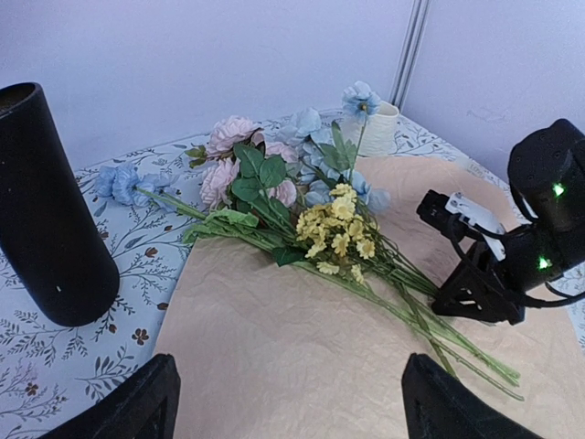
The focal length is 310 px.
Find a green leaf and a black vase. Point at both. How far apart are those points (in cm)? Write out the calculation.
Green leaf: at (272, 169), depth: about 35.7 cm
Black vase: at (53, 247), depth: about 18.8 cm
Gap in the image plane: about 17.6 cm
Depth gap = 35.7 - 18.8 = 16.9 cm
Distance = sqrt(gap in the image plane^2 + depth gap^2) = sqrt(17.6^2 + 16.9^2) = 24.4 cm
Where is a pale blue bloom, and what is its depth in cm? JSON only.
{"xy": [362, 102], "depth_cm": 43.1}
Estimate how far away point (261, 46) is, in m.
0.494
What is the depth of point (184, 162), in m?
0.468
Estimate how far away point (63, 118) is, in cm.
36.3
